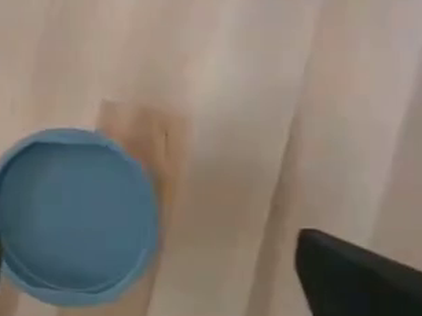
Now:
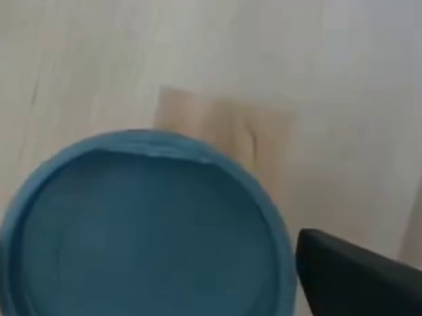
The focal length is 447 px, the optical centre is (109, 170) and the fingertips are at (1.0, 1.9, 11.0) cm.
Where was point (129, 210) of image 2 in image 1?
[67, 182]
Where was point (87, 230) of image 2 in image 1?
[40, 194]
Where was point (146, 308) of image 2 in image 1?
[78, 245]
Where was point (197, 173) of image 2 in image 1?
[100, 156]
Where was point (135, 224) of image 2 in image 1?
[70, 191]
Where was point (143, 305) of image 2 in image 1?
[76, 243]
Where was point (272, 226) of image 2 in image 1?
[154, 189]
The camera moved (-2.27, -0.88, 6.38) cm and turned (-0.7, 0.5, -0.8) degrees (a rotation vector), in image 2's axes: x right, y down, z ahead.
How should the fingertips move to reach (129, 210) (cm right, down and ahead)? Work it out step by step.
In image 1: (67, 182)
Lens distortion: small
With the camera's turn undone = (67, 182) rotated by (0.7, -0.5, 0.8) degrees = (63, 176)
Disparity in x = 63 − 129 = -66 px
Pixels from centre = 63 − 109 = -46 px
Depth = (focal length × move right − pixels from centre × move ahead) ÷ disparity = (447 × (-2.27) − (-46) × 6.38) ÷ (-66) = (-1014.69 − (-293.48)) ÷ (-66) = -721.21 ÷ (-66) = 10.9 cm
Right of the camera = (x − centre x) × depth ÷ focal length = (129 − 109) × 10.9 ÷ 447 = 0.5 cm
Down from the camera = (y − centre y) × depth ÷ focal length = (210 − 170) × 10.9 ÷ 447 = 1.0 cm
From the fingertips = (right, down, depth) − fingertips = (0.5, 1.0, 10.9) − (1.0, 1.9, 11.0) = (-0.5, -0.9, -0.1) cm
Would the fingertips close on that exact spot? yes
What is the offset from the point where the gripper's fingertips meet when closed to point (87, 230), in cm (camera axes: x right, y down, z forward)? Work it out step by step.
In image 1: (40, 194)
Lens distortion: small
With the camera's turn undone = (40, 194) rotated by (0.7, -0.5, 0.8) degrees = (36, 188)
Disparity in x = 36 − 87 = -51 px
Pixels from centre = 36 − 109 = -73 px
Depth = (focal length × move right − pixels from centre × move ahead) ÷ disparity = (447 × (-2.27) − (-73) × 6.38) ÷ (-51) = (-1014.69 − (-465.74)) ÷ (-51) = -548.95 ÷ (-51) = 10.8 cm
Right of the camera = (x − centre x) × depth ÷ focal length = (87 − 109) × 10.8 ÷ 447 = -0.5 cm
Down from the camera = (y − centre y) × depth ÷ focal length = (230 − 170) × 10.8 ÷ 447 = 1.4 cm
From the fingertips = (right, down, depth) − fingertips = (-0.5, 1.4, 10.8) − (1.0, 1.9, 11.0) = (-1.5, -0.5, -0.2) cm
Would the fingertips close on that exact spot? yes
